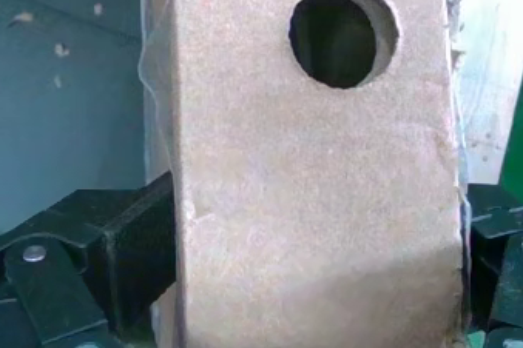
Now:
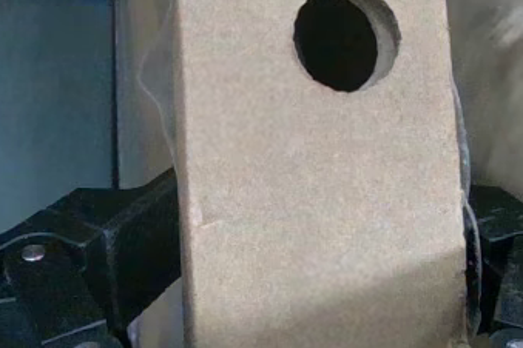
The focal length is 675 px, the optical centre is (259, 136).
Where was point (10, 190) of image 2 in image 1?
[86, 158]
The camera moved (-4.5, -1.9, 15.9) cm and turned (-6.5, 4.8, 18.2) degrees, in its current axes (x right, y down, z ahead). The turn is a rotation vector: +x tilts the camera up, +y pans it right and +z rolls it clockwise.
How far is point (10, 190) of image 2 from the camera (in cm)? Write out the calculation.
In image 1: (86, 158)
Lens distortion: small
With the camera's turn undone = (86, 158) rotated by (6.5, -4.8, -18.2) degrees = (29, 145)
Parallax in y = 145 − 190 = -45 px
Pixels from centre = 145 − 136 = 9 px
Depth = (focal length × move down − pixels from centre × move ahead) / parallax = (675 × (-1.9) − 9 × 15.9) / (-45) = (-1282.5 − 143.1) / (-45) = -1425.6 / (-45) = 31.7 cm
